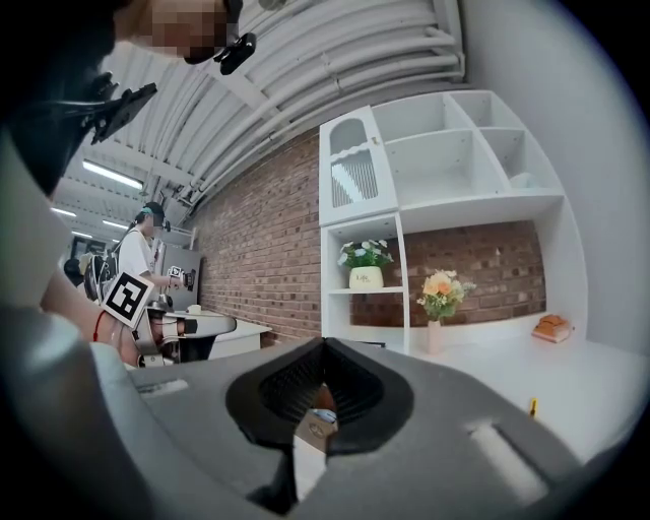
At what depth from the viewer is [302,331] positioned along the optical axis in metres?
0.921

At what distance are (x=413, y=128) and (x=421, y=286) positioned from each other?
877mm

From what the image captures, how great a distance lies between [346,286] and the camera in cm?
65.7

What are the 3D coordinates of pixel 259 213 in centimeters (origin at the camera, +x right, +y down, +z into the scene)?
(-62.1, -42.7, 132.8)

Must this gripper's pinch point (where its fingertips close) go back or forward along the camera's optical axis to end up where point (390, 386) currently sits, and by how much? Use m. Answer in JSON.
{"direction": "back", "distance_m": 0.058}

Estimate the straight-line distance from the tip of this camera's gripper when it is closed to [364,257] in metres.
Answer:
0.455

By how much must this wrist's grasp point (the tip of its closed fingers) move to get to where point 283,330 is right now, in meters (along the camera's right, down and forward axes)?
(-0.288, 0.440, 0.884)

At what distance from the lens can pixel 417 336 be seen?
55.9 cm

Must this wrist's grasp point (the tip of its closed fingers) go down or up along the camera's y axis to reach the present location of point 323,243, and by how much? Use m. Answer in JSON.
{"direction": "up", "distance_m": 0.116}

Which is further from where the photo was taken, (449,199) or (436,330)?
(436,330)

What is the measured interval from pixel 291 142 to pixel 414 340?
6.199ft

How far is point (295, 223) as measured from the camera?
109.5 centimetres

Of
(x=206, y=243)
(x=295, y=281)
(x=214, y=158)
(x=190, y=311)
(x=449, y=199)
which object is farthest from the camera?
(x=206, y=243)

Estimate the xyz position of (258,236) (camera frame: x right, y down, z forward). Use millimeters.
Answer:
(-597, -207, 1276)

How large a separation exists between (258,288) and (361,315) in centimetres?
83.8

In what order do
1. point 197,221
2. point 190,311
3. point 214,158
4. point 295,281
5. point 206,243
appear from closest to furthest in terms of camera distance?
point 295,281 < point 190,311 < point 214,158 < point 206,243 < point 197,221

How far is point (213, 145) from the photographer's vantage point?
1.548m

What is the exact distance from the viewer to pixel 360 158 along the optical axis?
560 mm

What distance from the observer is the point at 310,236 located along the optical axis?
3.314 ft

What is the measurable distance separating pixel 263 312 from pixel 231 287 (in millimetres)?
549

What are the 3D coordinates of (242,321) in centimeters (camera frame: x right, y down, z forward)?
(-72.4, 53.2, 117.2)

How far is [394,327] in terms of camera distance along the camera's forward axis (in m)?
0.674

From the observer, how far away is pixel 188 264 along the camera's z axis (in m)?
1.607

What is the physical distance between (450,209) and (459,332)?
49.1cm

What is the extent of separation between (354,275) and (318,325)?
495 millimetres

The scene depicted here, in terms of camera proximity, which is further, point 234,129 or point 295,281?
point 234,129
